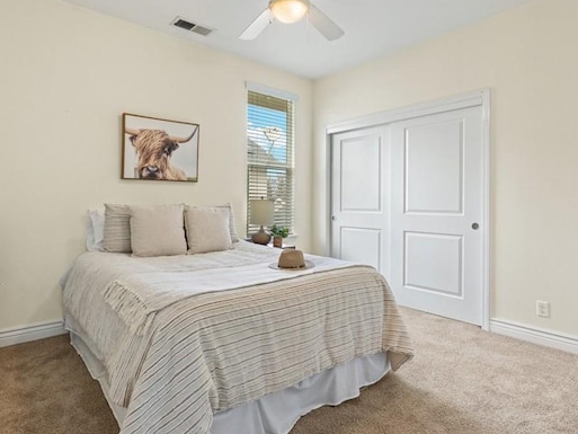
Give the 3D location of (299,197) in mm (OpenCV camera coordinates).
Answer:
(119, -245, 4558)

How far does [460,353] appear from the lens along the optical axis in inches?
105

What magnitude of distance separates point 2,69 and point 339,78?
3351 mm

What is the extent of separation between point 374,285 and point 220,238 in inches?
55.6

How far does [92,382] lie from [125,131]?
204cm

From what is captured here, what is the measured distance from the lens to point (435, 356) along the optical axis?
8.45 ft

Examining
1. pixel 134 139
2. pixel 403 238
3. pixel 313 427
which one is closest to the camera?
pixel 313 427

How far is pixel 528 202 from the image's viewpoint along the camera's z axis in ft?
9.67

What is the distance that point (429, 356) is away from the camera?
2.57 metres

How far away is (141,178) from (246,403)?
7.72ft

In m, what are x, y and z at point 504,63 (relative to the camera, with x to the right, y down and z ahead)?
(1.78, -1.28, 3.07)

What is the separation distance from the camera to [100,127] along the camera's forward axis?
9.74ft

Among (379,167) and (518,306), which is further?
(379,167)

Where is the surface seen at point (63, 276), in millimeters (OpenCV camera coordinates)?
(-1834, 485, 2783)

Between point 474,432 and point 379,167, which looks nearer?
point 474,432

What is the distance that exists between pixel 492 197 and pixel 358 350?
6.64 ft

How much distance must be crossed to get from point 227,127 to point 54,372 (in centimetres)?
267

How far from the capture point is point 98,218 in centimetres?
288

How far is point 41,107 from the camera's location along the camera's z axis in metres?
2.66

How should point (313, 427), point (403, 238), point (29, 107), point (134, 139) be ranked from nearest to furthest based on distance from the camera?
point (313, 427)
point (29, 107)
point (134, 139)
point (403, 238)

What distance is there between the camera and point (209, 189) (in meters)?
3.67

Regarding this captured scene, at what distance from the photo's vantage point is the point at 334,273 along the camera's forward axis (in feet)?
6.54
